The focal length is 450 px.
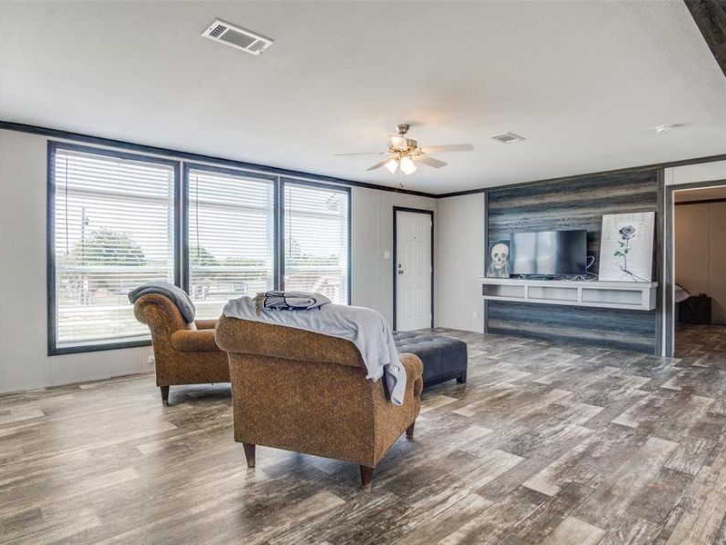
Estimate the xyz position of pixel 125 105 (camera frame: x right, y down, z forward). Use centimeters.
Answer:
(-198, -139, 365)

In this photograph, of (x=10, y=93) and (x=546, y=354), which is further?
(x=546, y=354)

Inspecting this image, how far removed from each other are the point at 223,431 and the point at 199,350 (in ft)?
2.85

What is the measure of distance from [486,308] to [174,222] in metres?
5.21

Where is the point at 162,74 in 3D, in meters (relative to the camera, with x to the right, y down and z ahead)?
(-1.40, -1.38, 3.06)

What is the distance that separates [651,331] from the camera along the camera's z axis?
6.06 metres

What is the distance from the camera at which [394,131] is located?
4.39 meters

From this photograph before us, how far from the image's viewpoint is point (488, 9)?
233cm

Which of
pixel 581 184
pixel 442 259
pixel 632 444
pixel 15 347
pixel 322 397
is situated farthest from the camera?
pixel 442 259

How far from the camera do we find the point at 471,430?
10.6ft

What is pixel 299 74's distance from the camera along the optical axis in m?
3.10

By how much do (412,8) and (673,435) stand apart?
324cm

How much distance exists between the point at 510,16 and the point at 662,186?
474 cm

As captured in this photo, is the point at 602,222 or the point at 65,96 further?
the point at 602,222

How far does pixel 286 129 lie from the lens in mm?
4333

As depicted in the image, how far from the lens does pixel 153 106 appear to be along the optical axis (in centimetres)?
368

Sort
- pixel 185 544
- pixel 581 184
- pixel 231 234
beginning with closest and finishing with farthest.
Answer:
1. pixel 185 544
2. pixel 231 234
3. pixel 581 184

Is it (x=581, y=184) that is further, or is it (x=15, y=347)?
(x=581, y=184)

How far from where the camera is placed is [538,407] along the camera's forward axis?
3.77 m

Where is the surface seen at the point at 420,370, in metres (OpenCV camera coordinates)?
(0.37, 0.62, 2.87)

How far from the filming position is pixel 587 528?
80.6 inches

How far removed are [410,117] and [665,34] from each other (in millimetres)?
1891

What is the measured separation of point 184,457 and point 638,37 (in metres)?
3.67
